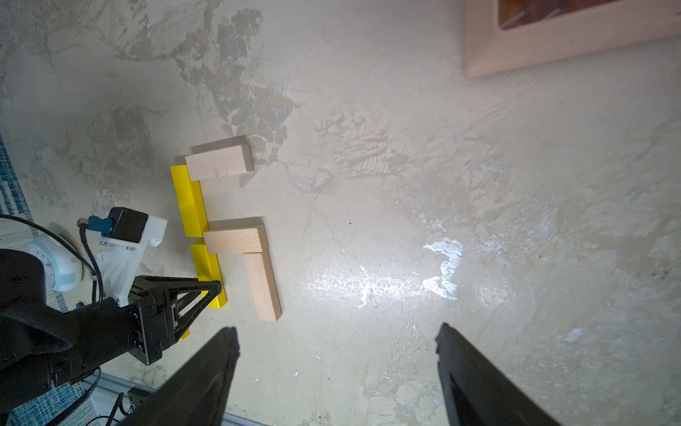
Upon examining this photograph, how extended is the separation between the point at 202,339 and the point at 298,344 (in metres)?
0.176

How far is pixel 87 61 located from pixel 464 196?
51.7cm

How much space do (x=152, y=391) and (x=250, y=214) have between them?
433 mm

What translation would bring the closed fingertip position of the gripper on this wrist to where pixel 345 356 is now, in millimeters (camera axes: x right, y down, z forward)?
(10, 118, 202)

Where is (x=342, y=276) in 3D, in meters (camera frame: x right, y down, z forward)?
(0.006, 0.070, 0.275)

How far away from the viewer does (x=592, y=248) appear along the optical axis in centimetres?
19.6

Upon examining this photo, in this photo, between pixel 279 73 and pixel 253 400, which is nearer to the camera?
pixel 279 73

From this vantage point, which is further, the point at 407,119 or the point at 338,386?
the point at 338,386

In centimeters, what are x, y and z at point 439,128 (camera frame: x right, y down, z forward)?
(9.2, -6.9, 21.4)

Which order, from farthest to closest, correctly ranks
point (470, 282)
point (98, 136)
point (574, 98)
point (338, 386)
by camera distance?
point (98, 136) > point (338, 386) > point (470, 282) > point (574, 98)

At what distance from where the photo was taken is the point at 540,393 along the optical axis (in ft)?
0.760

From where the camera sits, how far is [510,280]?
0.220 m

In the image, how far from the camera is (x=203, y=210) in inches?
12.56

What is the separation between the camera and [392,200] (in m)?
0.240

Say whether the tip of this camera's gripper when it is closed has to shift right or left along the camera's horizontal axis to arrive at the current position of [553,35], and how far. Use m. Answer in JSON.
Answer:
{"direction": "right", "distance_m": 0.109}

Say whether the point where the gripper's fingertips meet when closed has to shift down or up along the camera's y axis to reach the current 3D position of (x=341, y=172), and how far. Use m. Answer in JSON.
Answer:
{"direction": "up", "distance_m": 0.088}

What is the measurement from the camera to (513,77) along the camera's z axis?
0.623 ft

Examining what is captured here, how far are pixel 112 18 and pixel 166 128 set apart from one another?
5.68 inches

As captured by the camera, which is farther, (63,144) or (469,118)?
(63,144)

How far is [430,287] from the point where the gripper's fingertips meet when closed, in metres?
0.179

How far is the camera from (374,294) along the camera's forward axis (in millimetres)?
267

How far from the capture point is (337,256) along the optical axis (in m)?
0.272

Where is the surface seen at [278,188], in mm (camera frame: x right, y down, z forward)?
(-68, -25, 279)

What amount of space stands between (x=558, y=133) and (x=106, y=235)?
0.425 metres

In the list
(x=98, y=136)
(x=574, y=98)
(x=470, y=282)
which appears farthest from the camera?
(x=98, y=136)

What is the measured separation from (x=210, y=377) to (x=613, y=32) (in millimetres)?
246

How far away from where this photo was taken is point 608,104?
0.576 ft
